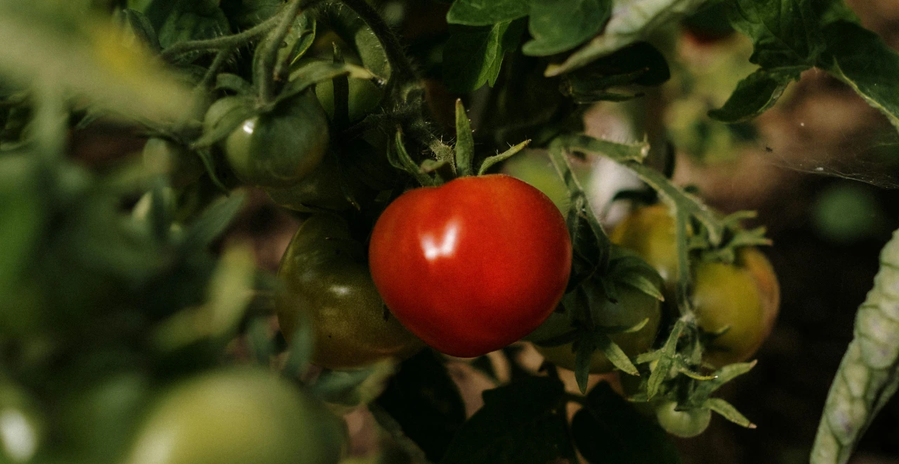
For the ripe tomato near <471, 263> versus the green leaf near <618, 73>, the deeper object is the green leaf.
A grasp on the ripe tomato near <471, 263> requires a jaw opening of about 58 mm.
